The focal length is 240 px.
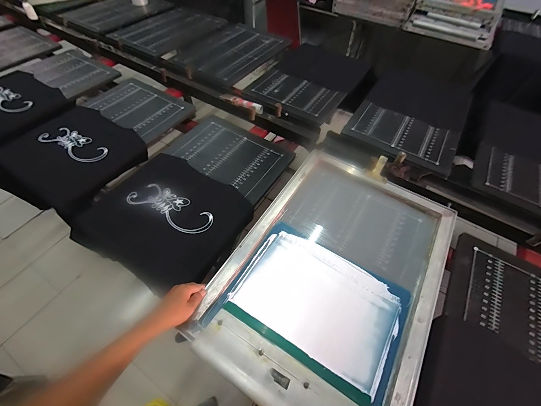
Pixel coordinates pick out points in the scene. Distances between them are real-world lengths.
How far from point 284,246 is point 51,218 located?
5.484ft

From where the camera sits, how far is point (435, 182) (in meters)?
0.758

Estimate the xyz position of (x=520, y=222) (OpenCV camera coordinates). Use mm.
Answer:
(697, 55, 660)

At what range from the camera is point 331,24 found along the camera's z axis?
6.752 feet

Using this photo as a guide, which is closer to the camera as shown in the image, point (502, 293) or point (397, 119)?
point (502, 293)

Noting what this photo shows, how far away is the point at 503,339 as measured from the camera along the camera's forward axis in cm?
53.5

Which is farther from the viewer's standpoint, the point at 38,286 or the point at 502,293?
the point at 38,286

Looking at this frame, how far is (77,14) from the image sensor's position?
145.3 cm

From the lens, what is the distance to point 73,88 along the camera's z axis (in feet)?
3.320

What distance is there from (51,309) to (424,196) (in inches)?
71.50

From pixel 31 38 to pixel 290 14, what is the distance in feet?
5.279

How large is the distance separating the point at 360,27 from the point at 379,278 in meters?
1.994

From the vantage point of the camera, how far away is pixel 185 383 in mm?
1042

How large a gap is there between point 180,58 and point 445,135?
48.73 inches

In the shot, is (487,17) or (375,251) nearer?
(375,251)

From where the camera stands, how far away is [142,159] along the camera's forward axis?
33.17 inches

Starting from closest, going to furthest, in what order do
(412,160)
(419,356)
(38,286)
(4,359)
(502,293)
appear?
(419,356), (502,293), (412,160), (4,359), (38,286)

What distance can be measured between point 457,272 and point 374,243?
212 mm

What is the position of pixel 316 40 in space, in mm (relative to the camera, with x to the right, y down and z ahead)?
(426, -1485, 2170)

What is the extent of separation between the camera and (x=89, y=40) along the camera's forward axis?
3.714 ft

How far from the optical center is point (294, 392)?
0.439 m

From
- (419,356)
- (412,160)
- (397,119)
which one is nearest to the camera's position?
(419,356)

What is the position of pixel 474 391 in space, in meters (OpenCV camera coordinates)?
(0.439, 0.406, 0.510)
